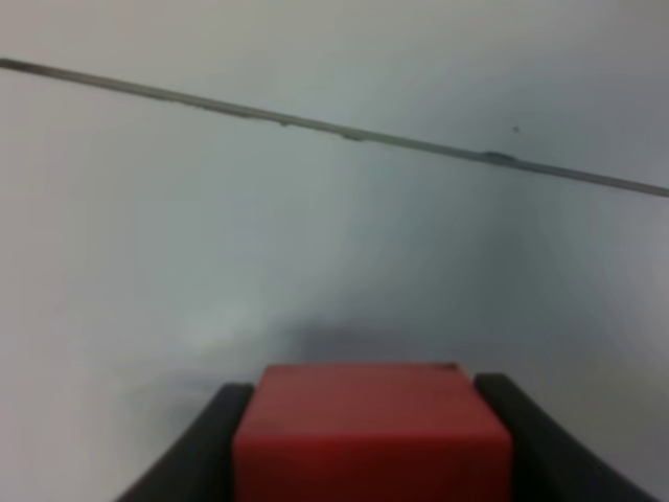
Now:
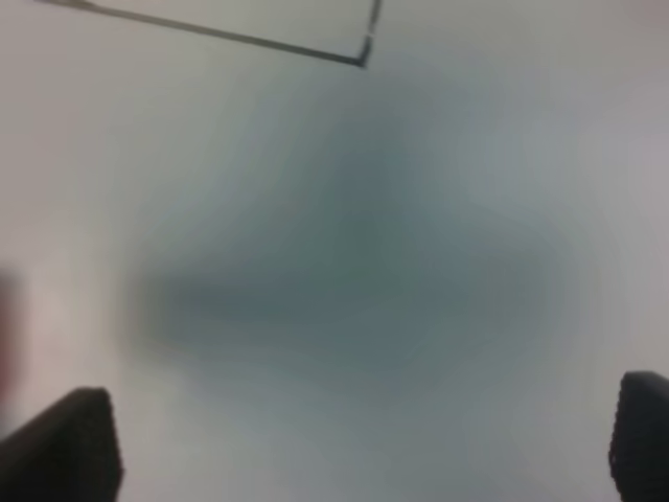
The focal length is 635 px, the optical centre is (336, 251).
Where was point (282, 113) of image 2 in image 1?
out of view
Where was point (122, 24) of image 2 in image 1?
[594, 188]
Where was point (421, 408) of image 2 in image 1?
out of view
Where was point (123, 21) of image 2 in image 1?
[596, 184]
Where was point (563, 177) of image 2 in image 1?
out of view
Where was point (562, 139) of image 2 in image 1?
out of view
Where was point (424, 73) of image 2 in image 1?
out of view
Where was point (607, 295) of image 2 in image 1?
out of view
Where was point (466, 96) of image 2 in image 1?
out of view
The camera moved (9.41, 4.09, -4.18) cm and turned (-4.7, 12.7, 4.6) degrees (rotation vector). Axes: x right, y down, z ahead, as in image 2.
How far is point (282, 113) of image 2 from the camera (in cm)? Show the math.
Same point in image 1: out of view, so can't triangulate
Depth by eye ≈ 21.5 cm
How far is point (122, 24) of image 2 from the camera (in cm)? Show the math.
Same point in image 1: (594, 188)
Lens distortion: small
With the camera's turn undone = (594, 188) rotated by (4.7, -12.7, -4.6) degrees = (436, 126)
Disparity in x = 436 − 122 = 314 px
Pixels from centre = 436 − 336 = 100 px
Depth = (focal length × move right − pixels from centre × move ahead) ÷ disparity = (635 × 9.41 − 100 × (-4.18)) ÷ 314 = (5975.35 − (-418)) ÷ 314 = 6393.35 ÷ 314 = 20.4 cm
